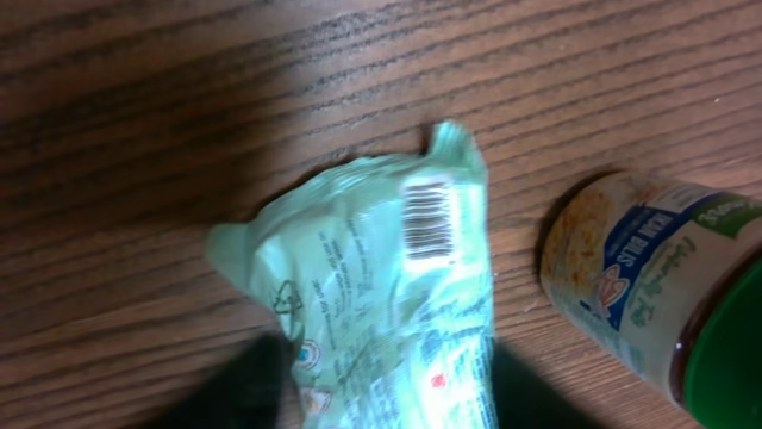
tool-frame up/down offset to the green-lidded jar near (651, 256) ... 1.1 centimetres up
the teal packet near (361, 255) sideways distance from gripper ... 0.4 centimetres to the left
the green-lidded jar near (651, 256) sideways correction ... 8.1 centimetres to the right
